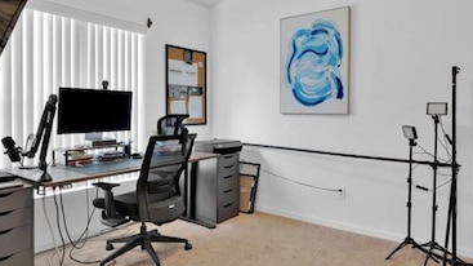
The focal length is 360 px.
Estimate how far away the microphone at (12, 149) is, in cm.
254.7
